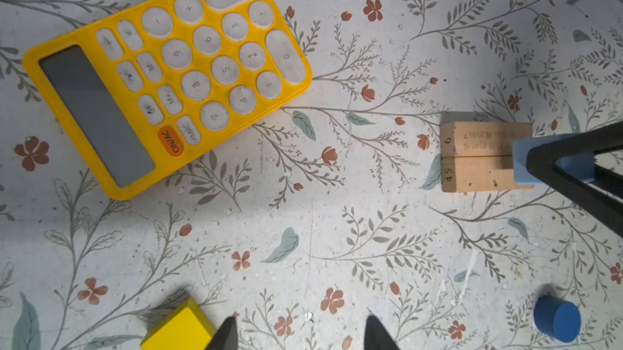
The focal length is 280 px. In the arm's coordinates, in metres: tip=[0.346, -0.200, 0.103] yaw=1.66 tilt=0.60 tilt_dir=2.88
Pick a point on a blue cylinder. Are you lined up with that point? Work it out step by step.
Blue cylinder: at (557, 314)
Where the gripper would land if lowered vertically: (265, 271)
Gap right in the image ≈ 0.228 m
Gap up in the image ≈ -0.041 m
Image right, in the arm's axes = (cos(yaw), sin(yaw)) = (cos(1.66), sin(1.66)) = (-0.089, 0.996)
Image up, in the arm's axes = (-sin(yaw), cos(yaw)) = (-0.996, -0.089)
Move = gap right × image right + gap up × image up = 0.228 × (-0.089, 0.996) + (-0.041) × (-0.996, -0.089) = (0.021, 0.231) m
Target = tip + move = (0.346, -0.200) + (0.021, 0.231) = (0.367, 0.031) m
Distance to move = √(0.021² + 0.231²) = 0.232 m
Lined up (within 0.02 m)? 0.232 ≥ 0.02, so no
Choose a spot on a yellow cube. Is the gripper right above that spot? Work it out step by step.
Yellow cube: at (174, 343)
Where the gripper would land if lowered vertically: (265, 271)
Gap right in the image ≈ -0.052 m
Gap up in the image ≈ -0.030 m
Image right, in the arm's axes = (cos(yaw), sin(yaw)) = (cos(1.66), sin(1.66)) = (-0.089, 0.996)
Image up, in the arm's axes = (-sin(yaw), cos(yaw)) = (-0.996, -0.089)
Move = gap right × image right + gap up × image up = -0.052 × (-0.089, 0.996) + (-0.030) × (-0.996, -0.089) = (0.035, -0.049) m
Target = tip + move = (0.346, -0.200) + (0.035, -0.049) = (0.381, -0.249) m
Distance to move = √(0.035² + (-0.049)²) = 0.060 m
Lined up (within 0.02 m)? 0.060 ≥ 0.02, so no
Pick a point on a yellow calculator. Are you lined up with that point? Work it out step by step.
Yellow calculator: at (157, 80)
Where the gripper would land if lowered vertically: (265, 271)
Gap right in the image ≈ -0.064 m
Gap up in the image ≈ 0.107 m
Image right, in the arm's axes = (cos(yaw), sin(yaw)) = (cos(1.66), sin(1.66)) = (-0.089, 0.996)
Image up, in the arm's axes = (-sin(yaw), cos(yaw)) = (-0.996, -0.089)
Move = gap right × image right + gap up × image up = -0.064 × (-0.089, 0.996) + 0.107 × (-0.996, -0.089) = (-0.101, -0.073) m
Target = tip + move = (0.346, -0.200) + (-0.101, -0.073) = (0.245, -0.273) m
Distance to move = √((-0.101)² + (-0.073)²) = 0.125 m
Lined up (within 0.02 m)? 0.125 ≥ 0.02, so no
